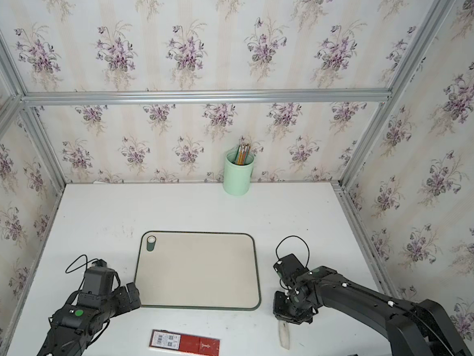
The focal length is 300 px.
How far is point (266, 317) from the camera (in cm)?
87.9
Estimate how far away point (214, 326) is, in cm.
86.2
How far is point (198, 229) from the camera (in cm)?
108.3
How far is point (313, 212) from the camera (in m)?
1.143
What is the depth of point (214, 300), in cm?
90.4
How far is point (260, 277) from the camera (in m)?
0.958
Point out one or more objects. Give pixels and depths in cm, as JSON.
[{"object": "wooden chopsticks in cup", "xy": [243, 150], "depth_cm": 110.6}, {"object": "red rectangular box", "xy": [198, 345], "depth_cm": 81.2}, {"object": "mint green utensil cup", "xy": [237, 177], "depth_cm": 114.0}]
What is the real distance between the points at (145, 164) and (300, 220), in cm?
64.5
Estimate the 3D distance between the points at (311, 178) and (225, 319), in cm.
73.2
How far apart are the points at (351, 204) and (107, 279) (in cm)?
103.3
